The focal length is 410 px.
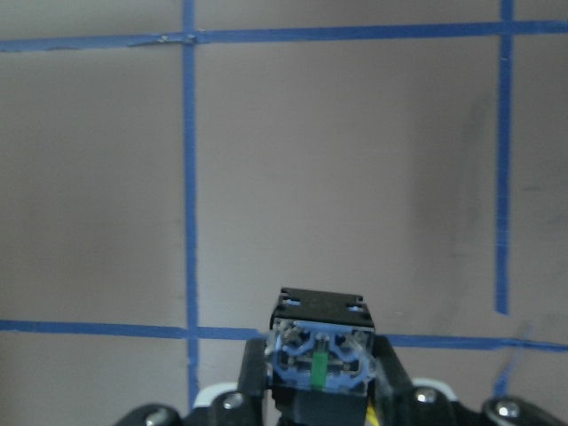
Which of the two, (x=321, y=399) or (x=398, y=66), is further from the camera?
(x=398, y=66)

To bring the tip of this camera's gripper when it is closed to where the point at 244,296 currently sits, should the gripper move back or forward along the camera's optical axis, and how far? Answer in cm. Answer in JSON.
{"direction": "forward", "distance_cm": 17.5}

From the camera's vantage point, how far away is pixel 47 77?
1.124ft

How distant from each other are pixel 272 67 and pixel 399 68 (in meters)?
0.10

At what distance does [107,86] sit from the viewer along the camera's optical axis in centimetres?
33.8

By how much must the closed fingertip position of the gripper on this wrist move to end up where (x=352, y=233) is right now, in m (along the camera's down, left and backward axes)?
(-0.042, -0.041, -0.164)

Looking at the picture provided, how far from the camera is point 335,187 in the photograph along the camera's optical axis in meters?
0.32

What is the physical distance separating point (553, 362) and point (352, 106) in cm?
25.0

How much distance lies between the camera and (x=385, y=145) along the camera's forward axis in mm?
319

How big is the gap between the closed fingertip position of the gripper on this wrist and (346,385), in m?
0.03

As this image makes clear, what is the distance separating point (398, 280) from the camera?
0.32 metres

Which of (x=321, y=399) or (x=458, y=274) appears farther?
(x=458, y=274)

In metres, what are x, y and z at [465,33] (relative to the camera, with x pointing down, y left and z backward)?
(-0.136, -0.135, -0.309)

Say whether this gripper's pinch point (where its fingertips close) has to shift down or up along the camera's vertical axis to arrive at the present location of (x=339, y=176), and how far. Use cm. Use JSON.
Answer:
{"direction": "up", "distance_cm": 8.8}

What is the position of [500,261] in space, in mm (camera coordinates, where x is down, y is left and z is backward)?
(36, -165, -315)

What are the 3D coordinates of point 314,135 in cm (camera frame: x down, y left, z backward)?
(-6.2, -2.3, -32.3)

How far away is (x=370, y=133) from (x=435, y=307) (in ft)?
0.47

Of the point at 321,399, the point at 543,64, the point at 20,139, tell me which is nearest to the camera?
the point at 321,399

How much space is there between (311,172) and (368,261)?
0.273ft

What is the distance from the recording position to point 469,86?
12.22 inches

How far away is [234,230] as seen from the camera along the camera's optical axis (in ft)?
1.09

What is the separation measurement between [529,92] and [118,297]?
36.2 cm

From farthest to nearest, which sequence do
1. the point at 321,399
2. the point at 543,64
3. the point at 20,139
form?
the point at 20,139 → the point at 543,64 → the point at 321,399

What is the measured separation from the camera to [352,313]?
0.475ft

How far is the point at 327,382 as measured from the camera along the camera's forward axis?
13.7 cm

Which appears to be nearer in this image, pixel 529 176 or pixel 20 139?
pixel 529 176

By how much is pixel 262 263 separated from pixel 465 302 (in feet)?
0.53
